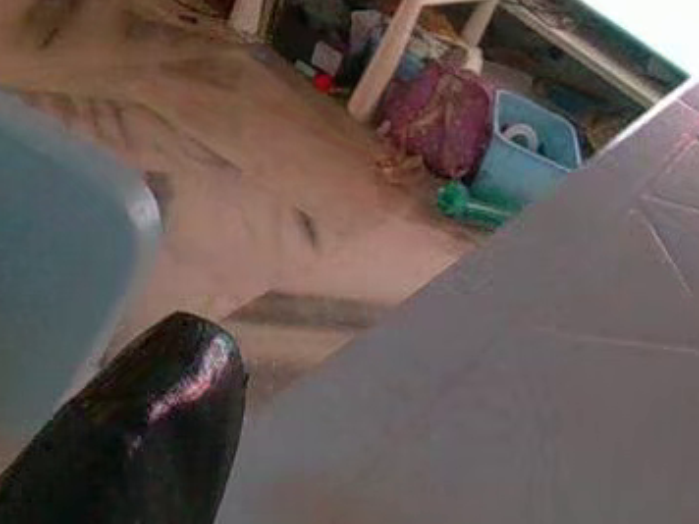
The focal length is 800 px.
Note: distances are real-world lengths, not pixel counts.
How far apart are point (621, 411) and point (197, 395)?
201 millimetres

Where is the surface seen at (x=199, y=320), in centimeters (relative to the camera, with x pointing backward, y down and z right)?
(-10.2, 0.8, -1.9)

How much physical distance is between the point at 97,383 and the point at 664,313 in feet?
0.96

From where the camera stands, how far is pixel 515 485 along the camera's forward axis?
0.685 ft

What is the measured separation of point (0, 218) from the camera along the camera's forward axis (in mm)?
401

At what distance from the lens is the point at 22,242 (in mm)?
403

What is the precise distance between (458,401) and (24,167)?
0.26 metres

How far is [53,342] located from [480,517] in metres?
0.29

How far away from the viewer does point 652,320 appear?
1.037 feet

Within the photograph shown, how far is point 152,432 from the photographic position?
0.243 ft

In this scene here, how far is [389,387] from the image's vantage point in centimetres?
21.9

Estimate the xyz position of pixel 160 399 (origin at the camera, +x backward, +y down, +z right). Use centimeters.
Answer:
(-7.9, 1.3, -1.8)

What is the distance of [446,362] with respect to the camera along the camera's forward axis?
0.24m

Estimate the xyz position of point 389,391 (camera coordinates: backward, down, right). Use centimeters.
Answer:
(-21.8, 3.6, 1.1)

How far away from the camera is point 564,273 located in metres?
0.32

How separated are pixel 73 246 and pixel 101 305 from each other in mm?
31

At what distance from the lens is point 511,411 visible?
232mm
